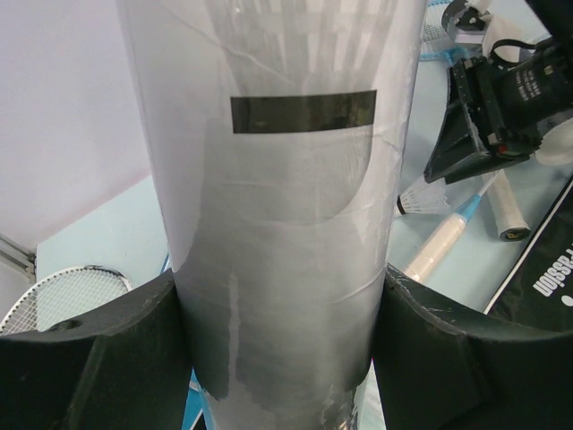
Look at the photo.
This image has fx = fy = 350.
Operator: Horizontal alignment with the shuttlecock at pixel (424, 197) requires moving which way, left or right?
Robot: Right.
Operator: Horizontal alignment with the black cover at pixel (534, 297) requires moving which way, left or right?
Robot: Right.
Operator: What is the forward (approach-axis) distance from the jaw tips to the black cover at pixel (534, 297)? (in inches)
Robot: ~2.8 in.
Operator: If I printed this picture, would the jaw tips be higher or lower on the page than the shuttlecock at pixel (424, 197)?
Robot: Lower.
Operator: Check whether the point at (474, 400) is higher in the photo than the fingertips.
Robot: No.
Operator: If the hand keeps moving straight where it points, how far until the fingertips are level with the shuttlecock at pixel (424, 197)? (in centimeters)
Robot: ~23.9 cm.
